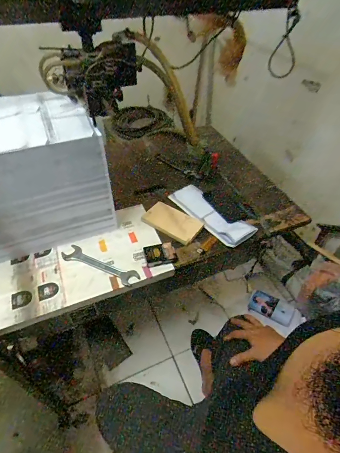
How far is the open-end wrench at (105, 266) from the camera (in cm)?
80.6
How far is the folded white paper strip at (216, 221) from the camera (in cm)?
94.0
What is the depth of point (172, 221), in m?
0.895
